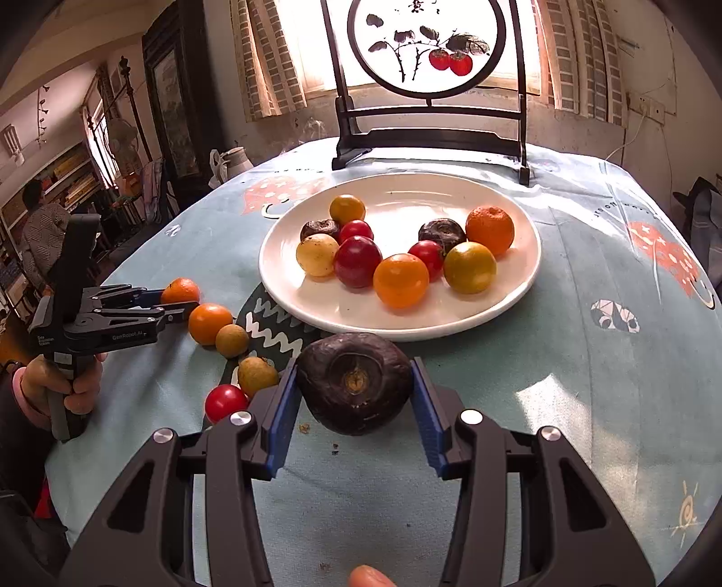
Tell me the distance between the camera and the white plate at pixel 519,289. In centimetres, please.

The camera is separated from the white plate at pixel 519,289 by 15.6 centimetres.

Find which of the round painted screen at pixel 429,131 and pixel 294,503 lies farther from the camera.

Measured from the camera, the farther of the round painted screen at pixel 429,131 and pixel 294,503 is the round painted screen at pixel 429,131.

Can you tell me which is farther away, the dark purple wrinkled fruit at pixel 354,389 or pixel 583,377?

Ranking the dark purple wrinkled fruit at pixel 354,389 and pixel 583,377 by depth, the farther comes out as pixel 583,377.

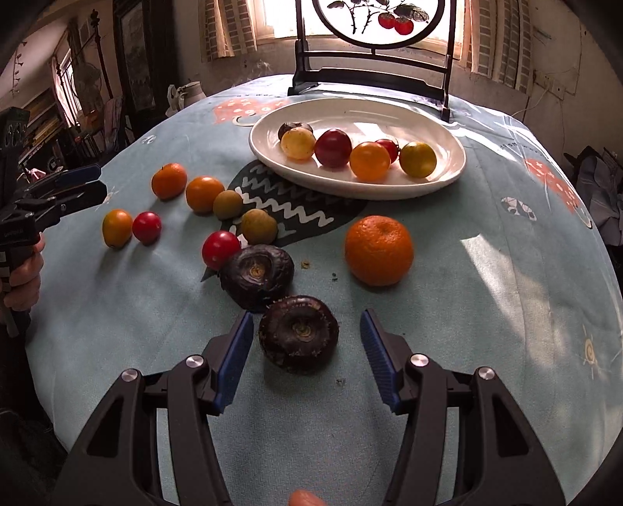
Tell me the distance between the camera and the white oval plate at pixel 448,144. In centimetres, please.

The camera is separated from the white oval plate at pixel 448,144 by 24.4 centimetres.

Find which of the red tomato at pixel 220,249 and pixel 280,458 lies farther from the camera.

Measured from the camera, the farther of the red tomato at pixel 220,249 and pixel 280,458 is the red tomato at pixel 220,249.

Can you tell me which is farther away, pixel 381,304 or pixel 155,138?

Ranking pixel 381,304 and pixel 155,138 by depth, the farther comes out as pixel 155,138.

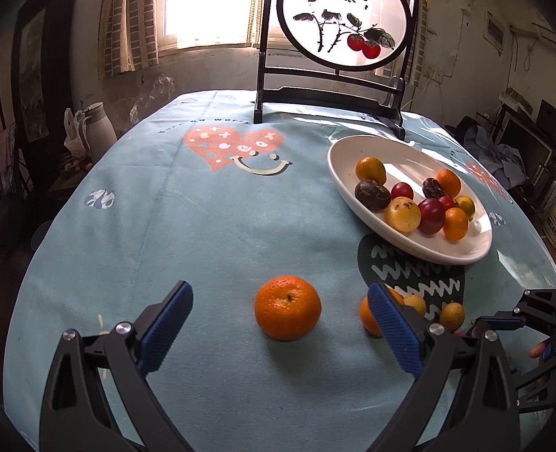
Tell me the distance between the camera and pixel 311,124. In centimetres, please.

The camera is separated from pixel 311,124 by 39.5 centimetres.

Find which of the white jug at pixel 99,131 and the tangerine at pixel 287,307 lies farther from the camera.

Measured from the camera, the farther of the white jug at pixel 99,131 and the tangerine at pixel 287,307 is the white jug.

Can you tell me which is farther away, pixel 257,62 or the light blue tablecloth at pixel 171,225?

Ranking pixel 257,62 and the light blue tablecloth at pixel 171,225 by depth, the farther comes out as pixel 257,62.

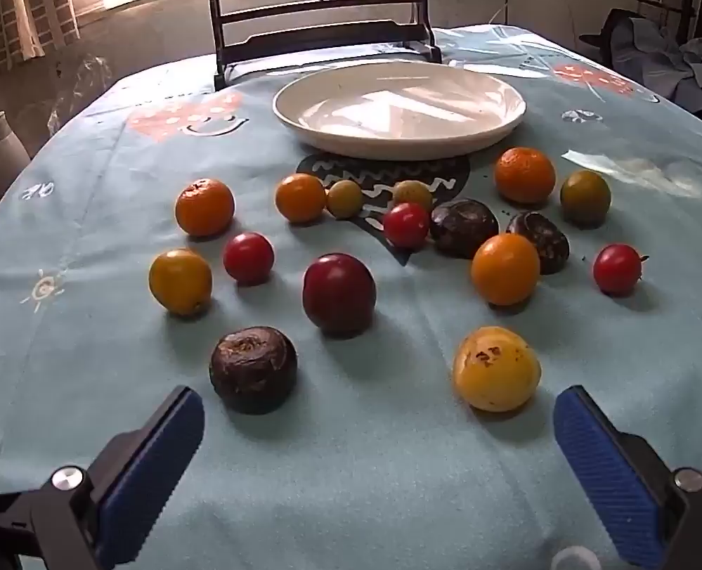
Tell me the distance between the camera and pixel 138,61. In centimetres, please.

The camera is separated from pixel 138,61 by 108.1 centimetres.

Find which of the dark red plum at pixel 339,294 and the empty white plate at pixel 398,109 lies farther from the camera.

Measured from the camera, the farther of the dark red plum at pixel 339,294 and the empty white plate at pixel 398,109 is the empty white plate.

Can you tell me which is farther away, pixel 136,54 or the blue tablecloth at pixel 363,495?

Ranking pixel 136,54 and the blue tablecloth at pixel 363,495 by depth, the farther comes out as pixel 136,54.

